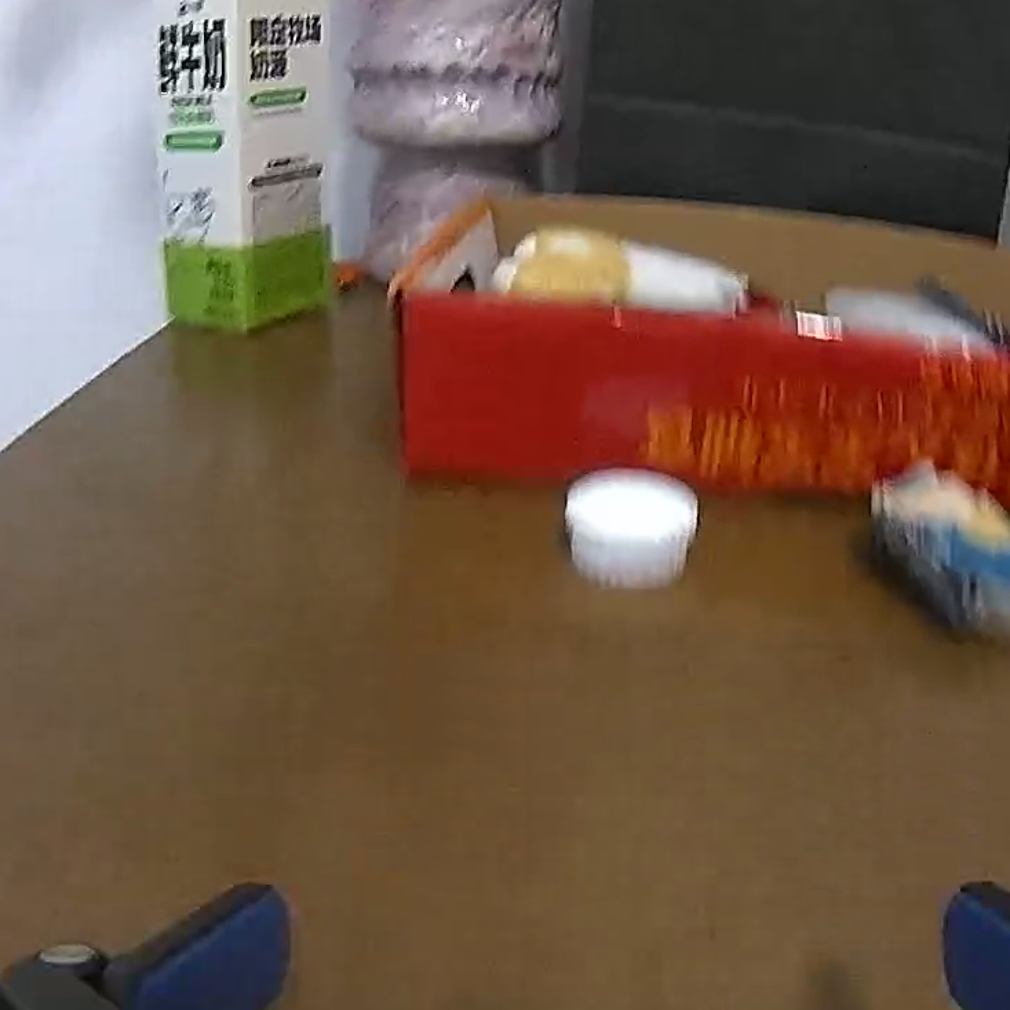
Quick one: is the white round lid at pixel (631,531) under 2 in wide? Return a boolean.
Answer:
true
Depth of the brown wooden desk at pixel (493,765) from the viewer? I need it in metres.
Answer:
That's 0.239 m.
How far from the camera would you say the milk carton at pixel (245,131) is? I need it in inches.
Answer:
17.7 in or so.
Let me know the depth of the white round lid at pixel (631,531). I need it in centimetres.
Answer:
30.9 cm or so.
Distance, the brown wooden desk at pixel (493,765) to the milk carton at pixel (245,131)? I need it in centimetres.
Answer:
approx 38.9 cm
